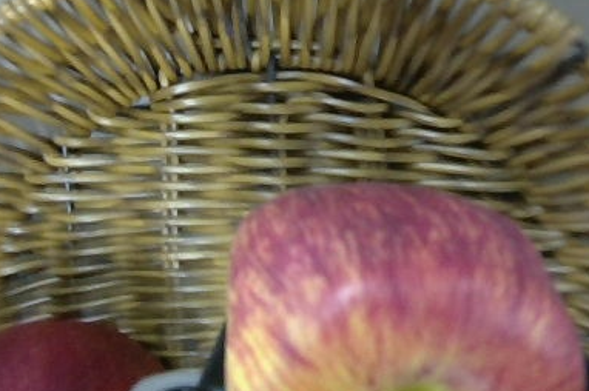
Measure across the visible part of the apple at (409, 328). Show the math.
True size ≈ 5.6 cm
Edges: (227, 328), (575, 328)
Size in pixels = 575 - 227 = 348 px
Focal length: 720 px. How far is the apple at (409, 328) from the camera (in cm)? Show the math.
Depth = focal length · true size / size in pixels = 720 · 5.6 / 348 = 11.6 cm
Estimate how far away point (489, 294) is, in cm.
11.0
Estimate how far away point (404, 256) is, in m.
0.112
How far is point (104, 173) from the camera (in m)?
0.221
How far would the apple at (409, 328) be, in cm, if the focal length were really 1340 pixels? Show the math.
Depth = focal length · true size / size in pixels = 1340 · 5.6 / 348 = 21.6 cm
